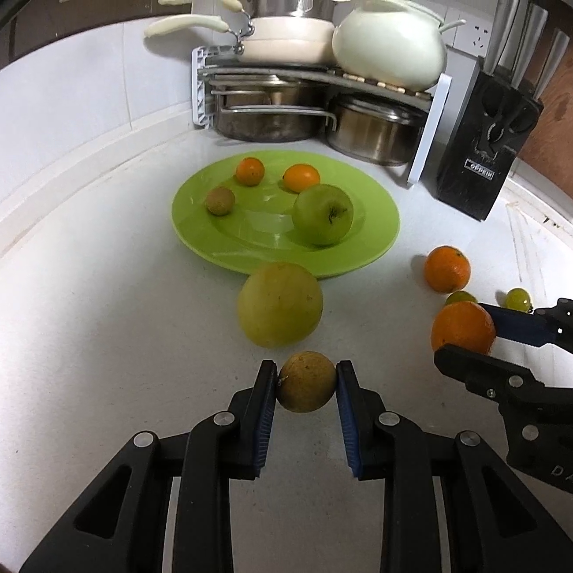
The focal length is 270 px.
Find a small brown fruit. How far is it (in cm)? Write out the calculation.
Location: (306, 381)
Edges: (303, 413), (311, 350)
Size in the image = √((311 − 303)² + (413 − 350)²) = 64 px
Real size ≈ 2.8 cm
Depth = focal length × real size / size in the image = 270 × 2.8 / 64 = 11.8 cm
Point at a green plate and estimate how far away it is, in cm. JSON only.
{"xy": [203, 229], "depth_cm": 21.2}
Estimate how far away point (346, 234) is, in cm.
23.6
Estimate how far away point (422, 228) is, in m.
0.278
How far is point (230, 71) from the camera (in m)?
0.293
